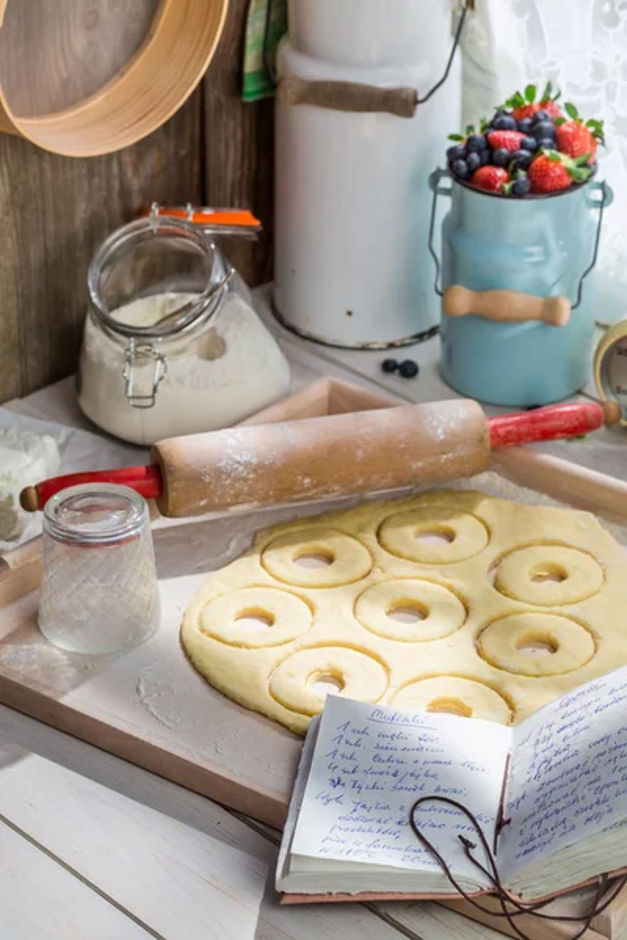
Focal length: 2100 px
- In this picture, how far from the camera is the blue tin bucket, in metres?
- 1.58 metres
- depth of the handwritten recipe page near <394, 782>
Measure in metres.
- 1.26 metres
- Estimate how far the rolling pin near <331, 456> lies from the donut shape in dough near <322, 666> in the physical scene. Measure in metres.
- 0.18 metres
